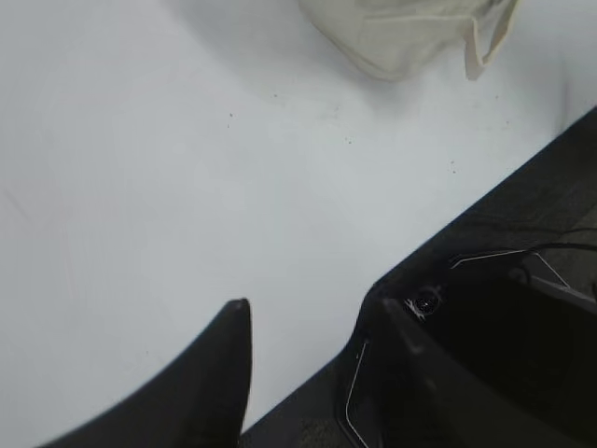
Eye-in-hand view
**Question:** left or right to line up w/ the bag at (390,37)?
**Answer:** Right, no doubt.

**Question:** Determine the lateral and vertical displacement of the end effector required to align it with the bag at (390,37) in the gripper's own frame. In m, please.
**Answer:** The gripper should go 0.067m to the right and 0.071m up.

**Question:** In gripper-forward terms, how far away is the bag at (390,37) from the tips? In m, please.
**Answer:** 0.287m in the pointing direction.

